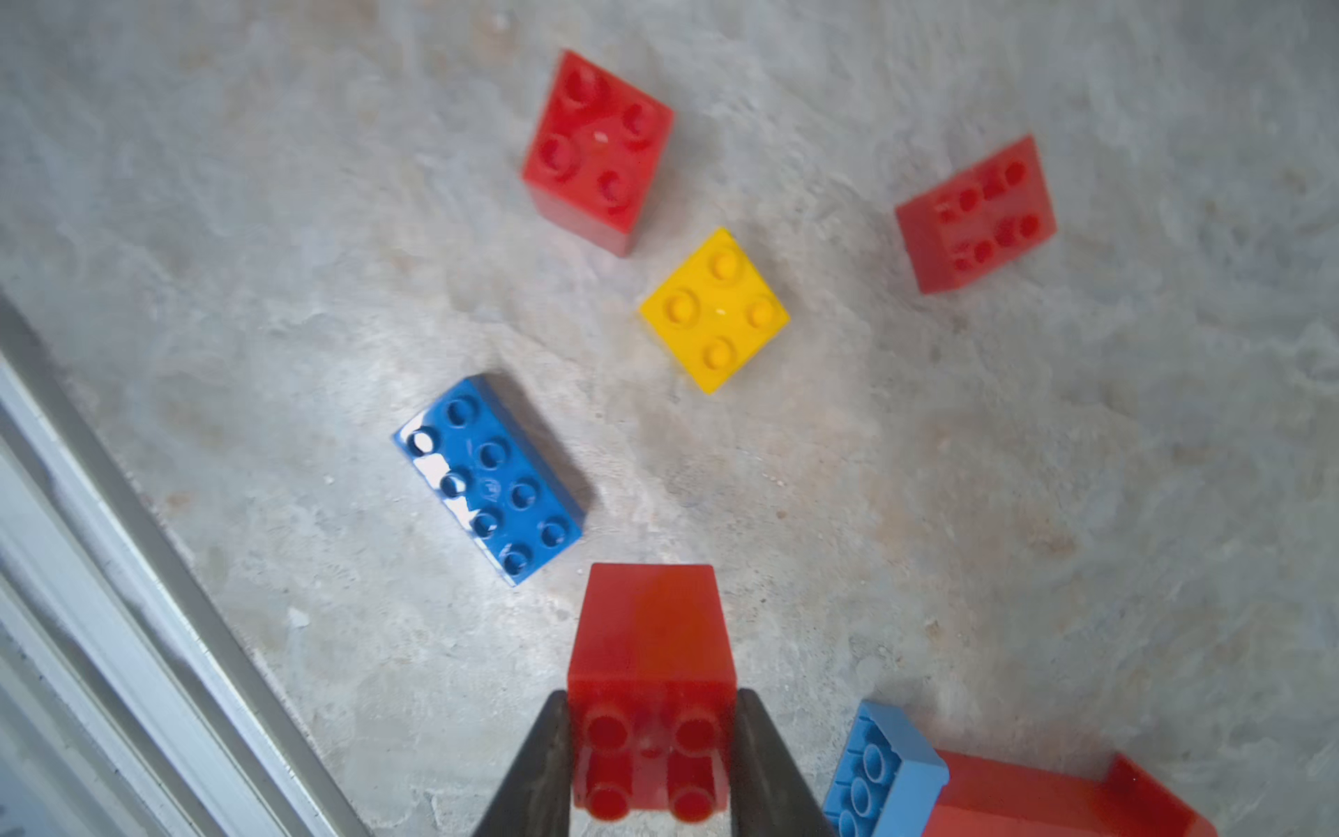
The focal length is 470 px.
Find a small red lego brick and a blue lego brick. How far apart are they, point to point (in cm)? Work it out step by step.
Small red lego brick: at (602, 134), depth: about 12.4 cm
Blue lego brick: at (467, 446), depth: about 15.7 cm
Offset in the image plane: about 9.1 cm
Depth offset = 15.7 - 12.4 = 3.3 cm
Straight-line distance = sqrt(offset in the image plane^2 + depth offset^2) = sqrt(9.1^2 + 3.3^2) = 9.7 cm
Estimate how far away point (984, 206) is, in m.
0.152
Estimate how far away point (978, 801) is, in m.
0.194
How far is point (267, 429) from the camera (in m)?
0.170
